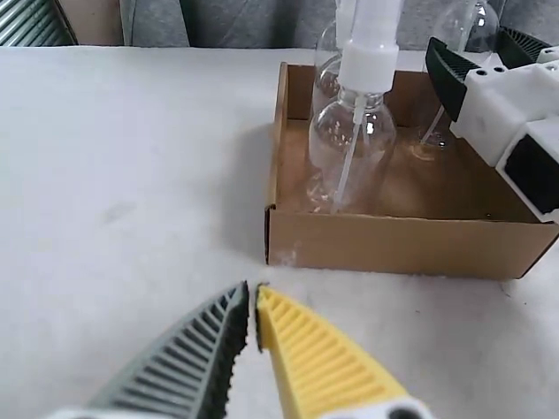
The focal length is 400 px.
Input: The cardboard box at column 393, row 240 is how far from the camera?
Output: approximately 8.7 inches
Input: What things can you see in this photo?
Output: There are clear plastic bottles with white tops, an open cardboard box, a white table, and robot grippers.
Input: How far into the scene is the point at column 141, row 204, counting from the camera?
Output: approximately 11.3 inches
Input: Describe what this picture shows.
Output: A gripper with one yellow and one dark finger is over a white surface, facing an open brown cardboard box with clear bottles in it, while another gripper reaches in from the right.
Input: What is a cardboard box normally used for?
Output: It is normally used for holding, storing or carrying things.
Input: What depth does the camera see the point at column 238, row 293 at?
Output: approximately 4.8 inches
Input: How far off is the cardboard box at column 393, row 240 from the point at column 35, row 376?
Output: approximately 7.7 inches
